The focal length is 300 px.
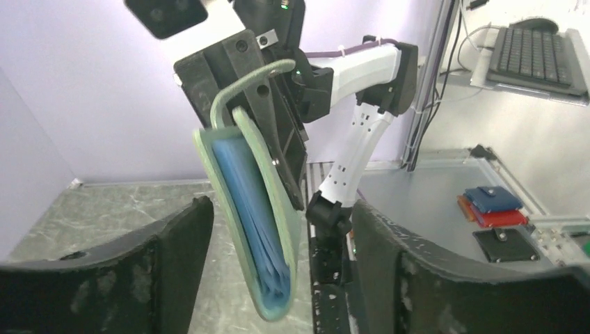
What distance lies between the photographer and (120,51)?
0.69m

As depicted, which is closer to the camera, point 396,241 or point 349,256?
point 396,241

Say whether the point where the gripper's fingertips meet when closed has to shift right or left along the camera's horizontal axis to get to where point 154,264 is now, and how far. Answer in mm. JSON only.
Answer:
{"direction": "left", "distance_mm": 37}

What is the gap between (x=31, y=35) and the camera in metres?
0.66

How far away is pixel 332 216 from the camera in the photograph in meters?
0.57

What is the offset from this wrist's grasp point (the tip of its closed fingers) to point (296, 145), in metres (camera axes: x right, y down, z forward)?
(0.008, -0.034, 0.058)

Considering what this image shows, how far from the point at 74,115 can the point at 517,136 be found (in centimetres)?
141.3

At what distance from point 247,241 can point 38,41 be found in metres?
0.85

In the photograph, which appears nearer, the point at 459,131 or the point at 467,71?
the point at 467,71

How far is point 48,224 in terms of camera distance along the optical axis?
2.527ft

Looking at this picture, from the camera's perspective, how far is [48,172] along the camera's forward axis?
2.694ft

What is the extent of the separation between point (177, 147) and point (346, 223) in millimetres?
542

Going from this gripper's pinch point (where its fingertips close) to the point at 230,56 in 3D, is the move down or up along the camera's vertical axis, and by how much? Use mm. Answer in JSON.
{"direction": "up", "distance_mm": 92}

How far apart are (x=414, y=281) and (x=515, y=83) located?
594mm

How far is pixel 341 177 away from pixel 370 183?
0.30m

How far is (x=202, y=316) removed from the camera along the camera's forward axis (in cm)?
57.3

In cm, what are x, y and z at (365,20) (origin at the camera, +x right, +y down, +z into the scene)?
(16.2, -33.6, 67.6)

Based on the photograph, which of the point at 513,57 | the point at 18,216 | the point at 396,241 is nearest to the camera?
the point at 396,241

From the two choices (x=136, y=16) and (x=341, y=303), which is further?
(x=341, y=303)

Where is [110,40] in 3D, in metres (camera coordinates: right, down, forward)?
(-0.412, -0.290, 0.668)

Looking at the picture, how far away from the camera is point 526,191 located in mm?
787

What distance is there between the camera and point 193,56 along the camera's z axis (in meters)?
0.20

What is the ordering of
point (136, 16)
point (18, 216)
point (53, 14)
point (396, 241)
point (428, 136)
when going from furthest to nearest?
1. point (428, 136)
2. point (18, 216)
3. point (53, 14)
4. point (136, 16)
5. point (396, 241)

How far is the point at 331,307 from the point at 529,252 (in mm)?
447

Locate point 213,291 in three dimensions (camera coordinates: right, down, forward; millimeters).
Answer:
(-164, 251, 610)

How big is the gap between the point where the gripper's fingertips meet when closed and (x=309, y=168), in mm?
750

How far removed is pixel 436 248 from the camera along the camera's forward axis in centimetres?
8.8
